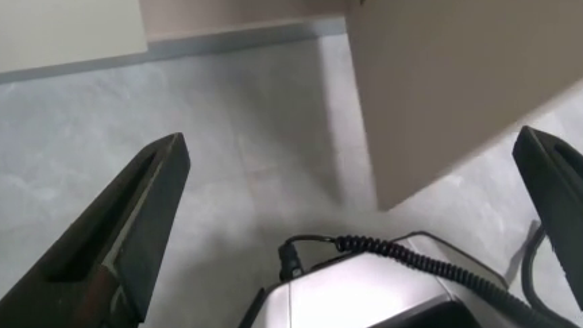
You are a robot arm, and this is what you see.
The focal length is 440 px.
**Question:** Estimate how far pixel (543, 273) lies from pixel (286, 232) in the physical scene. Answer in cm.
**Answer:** Somewhere around 53.0 centimeters.

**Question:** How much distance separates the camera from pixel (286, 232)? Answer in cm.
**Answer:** It's roughly 79.3 centimeters from the lens.

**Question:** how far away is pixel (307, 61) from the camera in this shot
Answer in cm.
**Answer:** Depth: 90.2 centimeters.

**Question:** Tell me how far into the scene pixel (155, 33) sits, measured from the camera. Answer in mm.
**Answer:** Estimated at 730 millimeters.

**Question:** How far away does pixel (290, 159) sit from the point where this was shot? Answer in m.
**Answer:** Its depth is about 0.838 meters.

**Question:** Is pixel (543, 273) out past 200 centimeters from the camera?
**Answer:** No.

